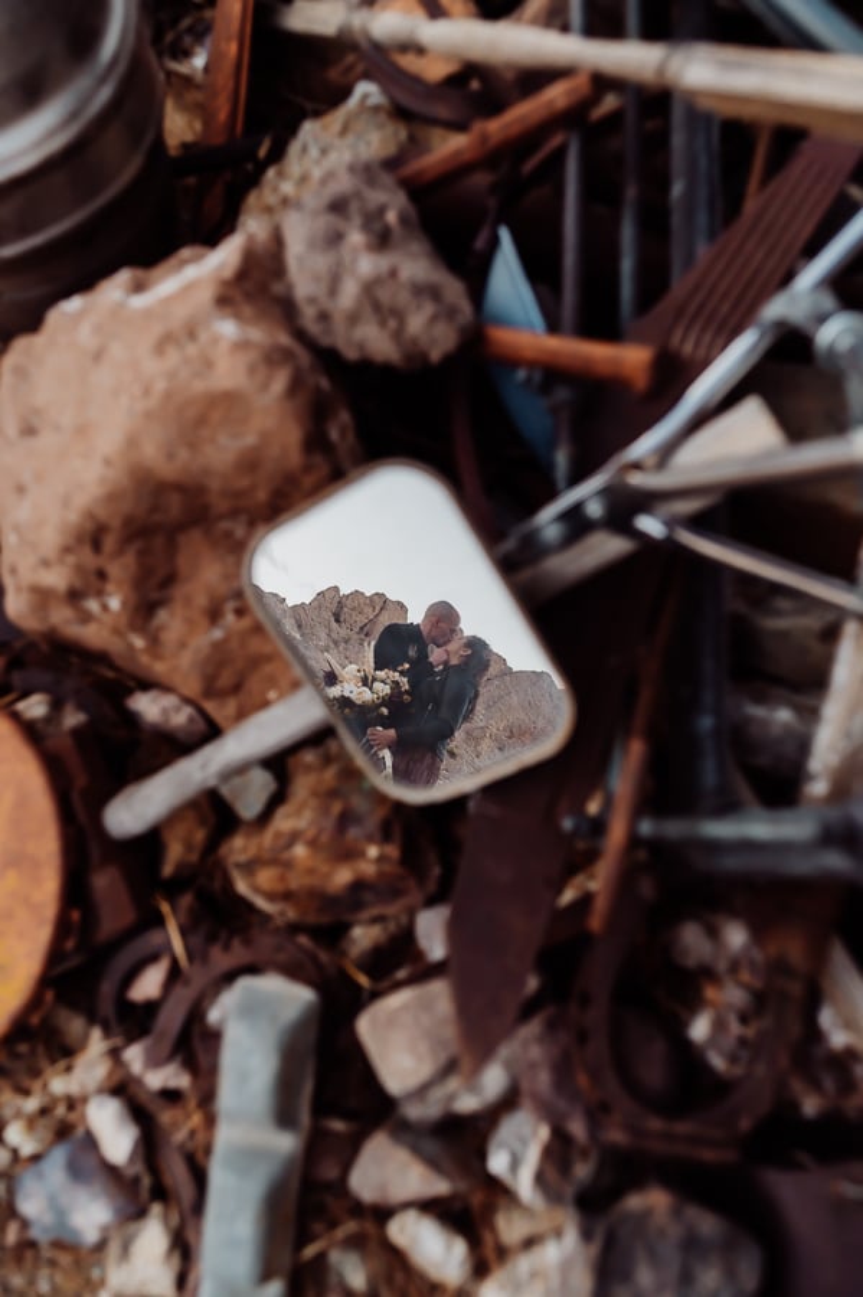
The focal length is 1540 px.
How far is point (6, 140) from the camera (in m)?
0.753
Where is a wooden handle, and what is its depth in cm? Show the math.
Position in the image: (499, 133)
Edges: (402, 183), (592, 82)
Size in the image = √((592 - 402)² + (183 - 82)²) = 215 px
Real size ≈ 10.8 cm
Distance = focal length × real size / size in the image = 1540 × 10.8 / 215 = 77.4 cm
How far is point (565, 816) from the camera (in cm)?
74.5
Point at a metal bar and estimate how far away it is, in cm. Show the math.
Position in the image: (215, 761)
Edges: (105, 827), (322, 701)
Size in the image = √((322 - 105)² + (827 - 701)²) = 251 px
Real size ≈ 13.3 cm
Distance = focal length × real size / size in the image = 1540 × 13.3 / 251 = 81.6 cm
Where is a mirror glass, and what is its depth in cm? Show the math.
Position in the image: (411, 634)
Edges: (313, 502), (509, 773)
Size in the image = √((509 - 313)² + (773 - 502)²) = 334 px
Real size ≈ 14.1 cm
Distance = focal length × real size / size in the image = 1540 × 14.1 / 334 = 65.0 cm
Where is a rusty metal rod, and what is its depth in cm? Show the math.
Position in the image: (631, 776)
Edges: (597, 934), (674, 582)
Size in the image = √((674 - 597)² + (934 - 582)²) = 360 px
Real size ≈ 17.1 cm
Distance = focal length × real size / size in the image = 1540 × 17.1 / 360 = 73.2 cm
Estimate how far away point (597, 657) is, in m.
0.744
